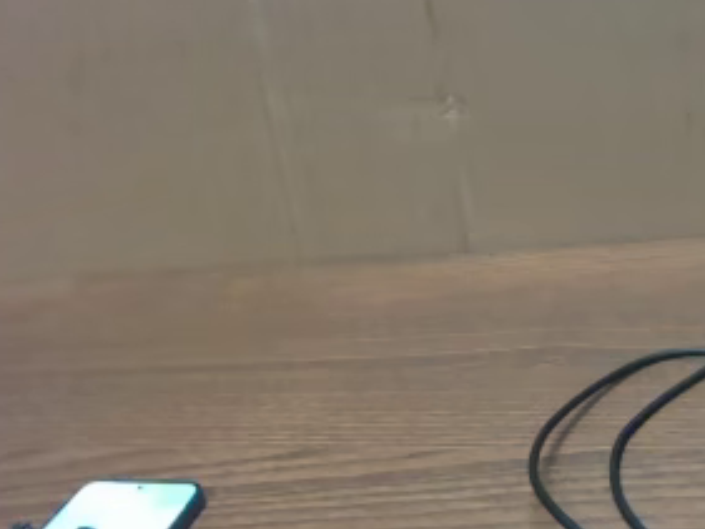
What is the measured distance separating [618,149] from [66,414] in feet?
1.39

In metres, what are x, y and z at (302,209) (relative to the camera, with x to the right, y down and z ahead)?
(-0.039, -0.046, 0.695)

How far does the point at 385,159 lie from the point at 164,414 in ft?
0.85

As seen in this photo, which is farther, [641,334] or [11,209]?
[11,209]

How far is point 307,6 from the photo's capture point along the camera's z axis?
62.4 cm

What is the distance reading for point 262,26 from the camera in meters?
0.64

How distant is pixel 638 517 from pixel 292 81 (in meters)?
0.43

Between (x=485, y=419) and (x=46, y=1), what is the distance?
0.50 meters

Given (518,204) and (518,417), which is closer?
(518,417)

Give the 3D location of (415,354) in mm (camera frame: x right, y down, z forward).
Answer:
(42, 58, 525)

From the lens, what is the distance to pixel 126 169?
739 mm

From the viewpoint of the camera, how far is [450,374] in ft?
1.61

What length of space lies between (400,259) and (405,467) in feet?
0.91

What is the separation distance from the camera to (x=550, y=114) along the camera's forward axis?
0.59m

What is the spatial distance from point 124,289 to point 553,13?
1.425ft

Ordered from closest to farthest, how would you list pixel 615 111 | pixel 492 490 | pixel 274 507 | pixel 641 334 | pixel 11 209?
pixel 492 490
pixel 274 507
pixel 641 334
pixel 615 111
pixel 11 209

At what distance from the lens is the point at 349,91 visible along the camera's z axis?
64.0cm

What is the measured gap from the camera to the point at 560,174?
0.61m

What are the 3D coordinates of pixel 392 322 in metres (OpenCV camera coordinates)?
(0.030, 0.040, 0.574)

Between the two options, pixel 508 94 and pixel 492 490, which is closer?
pixel 492 490

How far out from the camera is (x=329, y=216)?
2.264ft

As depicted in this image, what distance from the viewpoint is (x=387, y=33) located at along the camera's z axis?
2.004 ft

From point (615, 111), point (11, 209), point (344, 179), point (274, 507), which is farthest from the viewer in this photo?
point (11, 209)
